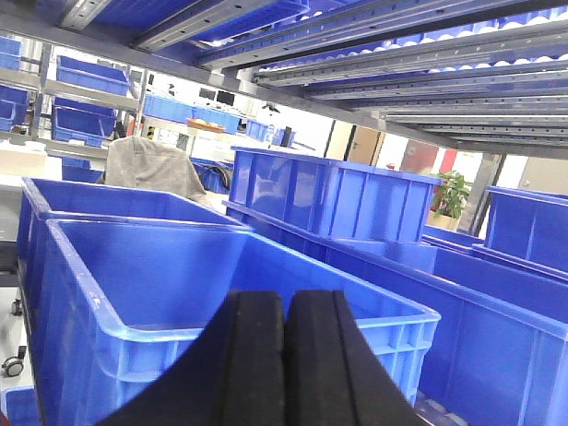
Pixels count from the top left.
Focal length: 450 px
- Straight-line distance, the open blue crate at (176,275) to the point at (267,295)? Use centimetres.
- 63.4 cm
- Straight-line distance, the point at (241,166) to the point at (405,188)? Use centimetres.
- 44.1 cm
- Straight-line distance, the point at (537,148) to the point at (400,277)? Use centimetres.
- 90.6 cm
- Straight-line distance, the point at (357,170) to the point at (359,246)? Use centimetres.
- 15.4 cm
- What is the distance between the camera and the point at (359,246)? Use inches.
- 36.1 in
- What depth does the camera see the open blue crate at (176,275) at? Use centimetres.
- 71.8 cm
